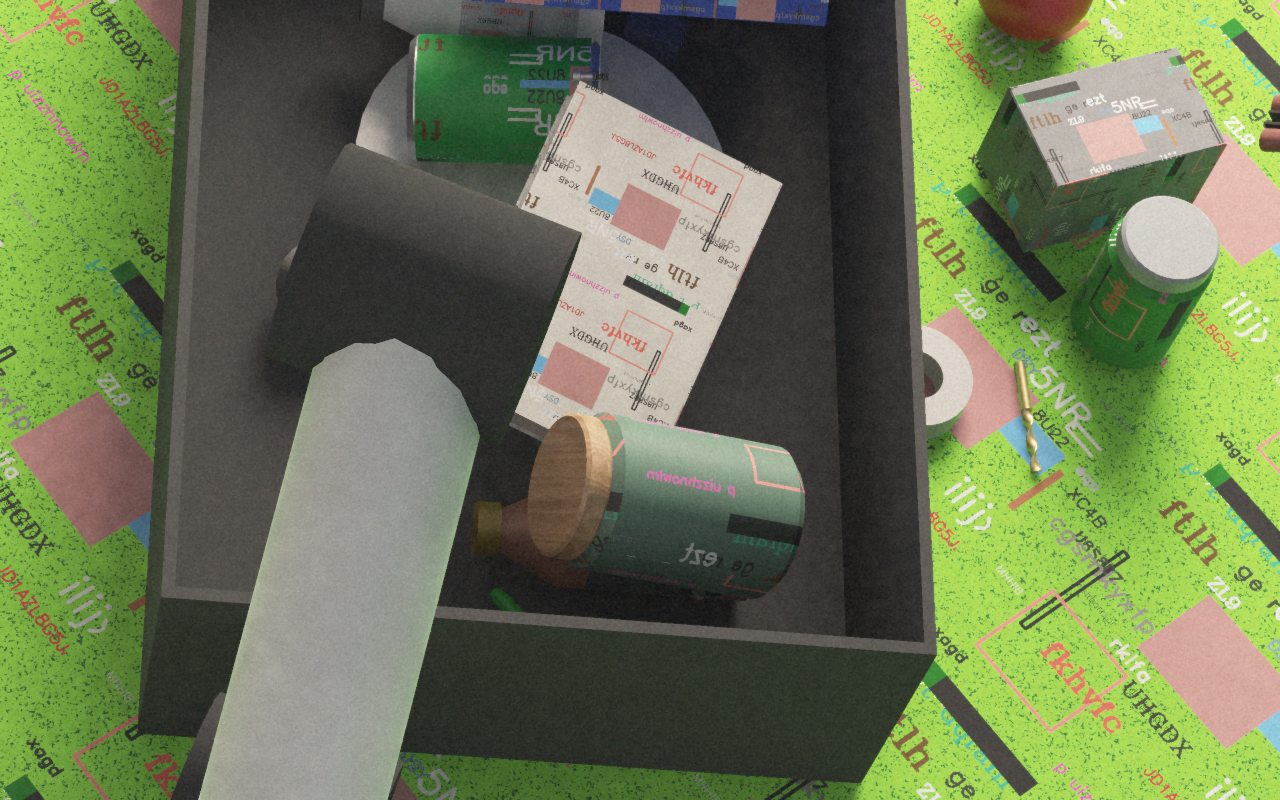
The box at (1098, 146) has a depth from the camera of 8 ft.
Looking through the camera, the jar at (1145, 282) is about 7 ft away.
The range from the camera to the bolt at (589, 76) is 7 ft.
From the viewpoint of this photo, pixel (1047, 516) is 7 ft away.
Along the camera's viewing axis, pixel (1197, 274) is 7 ft out.
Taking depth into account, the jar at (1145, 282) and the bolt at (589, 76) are 1 ft apart.
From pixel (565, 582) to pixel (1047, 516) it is 1 ft.
